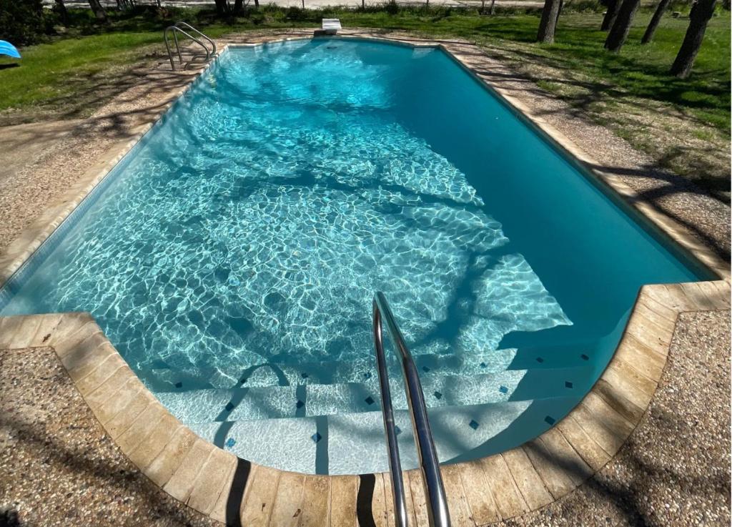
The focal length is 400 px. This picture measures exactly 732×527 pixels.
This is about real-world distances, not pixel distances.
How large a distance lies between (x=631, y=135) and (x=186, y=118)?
8.38 m

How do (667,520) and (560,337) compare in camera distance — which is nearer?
(667,520)

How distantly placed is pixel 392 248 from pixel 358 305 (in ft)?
3.86

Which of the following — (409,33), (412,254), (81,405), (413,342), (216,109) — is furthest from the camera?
(409,33)

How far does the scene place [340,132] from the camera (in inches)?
336

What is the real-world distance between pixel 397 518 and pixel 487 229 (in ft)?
15.7

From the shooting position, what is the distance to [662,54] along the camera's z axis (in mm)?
11039

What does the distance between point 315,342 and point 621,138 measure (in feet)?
19.3

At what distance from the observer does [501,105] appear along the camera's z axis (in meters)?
7.90

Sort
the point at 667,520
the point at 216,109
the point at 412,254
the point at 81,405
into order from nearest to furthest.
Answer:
the point at 667,520, the point at 81,405, the point at 412,254, the point at 216,109

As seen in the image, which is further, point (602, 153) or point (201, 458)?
point (602, 153)

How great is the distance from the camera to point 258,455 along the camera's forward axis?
298 cm

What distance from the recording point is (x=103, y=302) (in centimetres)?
452

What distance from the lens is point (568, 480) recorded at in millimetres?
2309

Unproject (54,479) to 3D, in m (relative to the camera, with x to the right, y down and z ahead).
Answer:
(-1.79, 1.24, 2.28)

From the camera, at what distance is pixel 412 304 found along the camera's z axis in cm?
469

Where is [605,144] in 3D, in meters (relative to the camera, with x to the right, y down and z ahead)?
(3.74, -1.85, 6.16)

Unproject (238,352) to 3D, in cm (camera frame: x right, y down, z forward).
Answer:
(-133, 92, 411)

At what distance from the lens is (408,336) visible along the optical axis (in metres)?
4.32

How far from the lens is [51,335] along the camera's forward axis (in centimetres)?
313

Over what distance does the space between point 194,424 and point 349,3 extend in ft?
79.2

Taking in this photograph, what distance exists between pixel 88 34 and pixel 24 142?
10.7 metres
